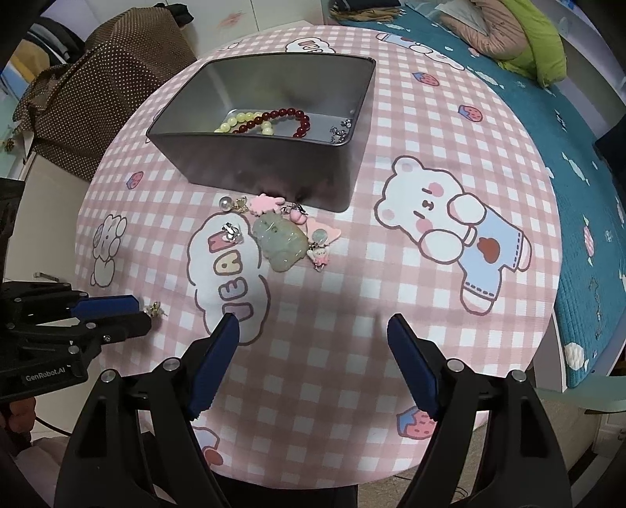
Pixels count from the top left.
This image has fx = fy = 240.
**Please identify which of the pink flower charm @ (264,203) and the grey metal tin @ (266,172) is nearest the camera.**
the grey metal tin

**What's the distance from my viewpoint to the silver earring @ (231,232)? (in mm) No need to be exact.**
about 167 mm

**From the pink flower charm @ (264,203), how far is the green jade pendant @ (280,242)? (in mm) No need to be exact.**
about 31 mm

